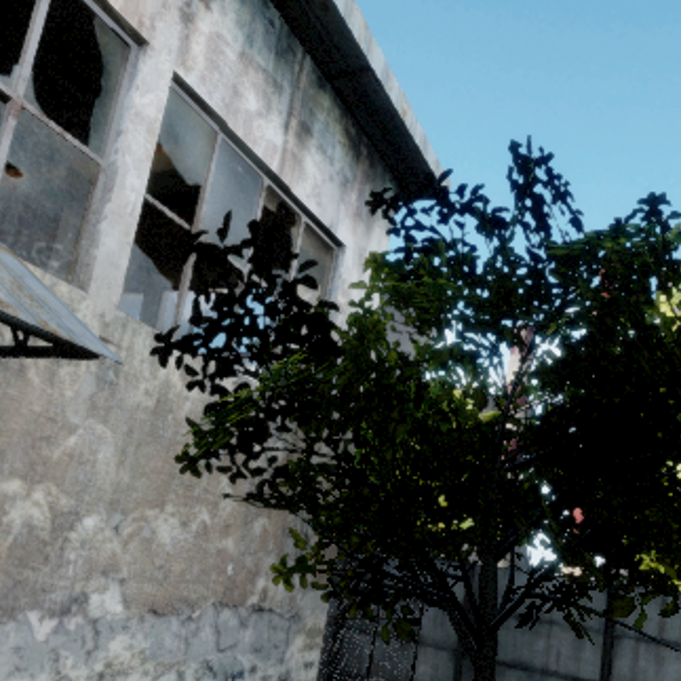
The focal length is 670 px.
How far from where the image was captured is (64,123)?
12839mm

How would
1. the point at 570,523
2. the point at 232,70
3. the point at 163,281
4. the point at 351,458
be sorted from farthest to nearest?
the point at 163,281, the point at 232,70, the point at 570,523, the point at 351,458

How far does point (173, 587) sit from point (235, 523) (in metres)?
1.16

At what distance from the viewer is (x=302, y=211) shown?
9.94m

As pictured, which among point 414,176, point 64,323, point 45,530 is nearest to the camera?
point 64,323

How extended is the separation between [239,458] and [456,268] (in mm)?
3519

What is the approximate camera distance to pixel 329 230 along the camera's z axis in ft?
33.8

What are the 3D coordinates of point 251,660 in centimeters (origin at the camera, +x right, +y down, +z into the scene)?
(-115, 420, 834)

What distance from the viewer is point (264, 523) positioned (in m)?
8.68

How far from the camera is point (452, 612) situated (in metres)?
7.26

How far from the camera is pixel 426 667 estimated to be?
516 inches

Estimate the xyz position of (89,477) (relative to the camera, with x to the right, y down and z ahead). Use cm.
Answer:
(-233, 133, 642)

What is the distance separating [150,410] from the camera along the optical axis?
23.4 ft

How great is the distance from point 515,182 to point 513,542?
3831mm

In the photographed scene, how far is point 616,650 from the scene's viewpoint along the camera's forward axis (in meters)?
11.5

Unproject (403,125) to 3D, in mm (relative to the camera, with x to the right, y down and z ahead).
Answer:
(1019, -3143, 10875)

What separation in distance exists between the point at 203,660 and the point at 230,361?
4.20 meters

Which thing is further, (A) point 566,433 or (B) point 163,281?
(B) point 163,281

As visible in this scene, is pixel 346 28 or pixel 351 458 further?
pixel 346 28

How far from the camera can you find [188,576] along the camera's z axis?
24.4 feet

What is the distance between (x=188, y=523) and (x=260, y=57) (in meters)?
5.65

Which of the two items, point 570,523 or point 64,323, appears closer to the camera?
point 64,323

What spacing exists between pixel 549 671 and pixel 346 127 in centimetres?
1030
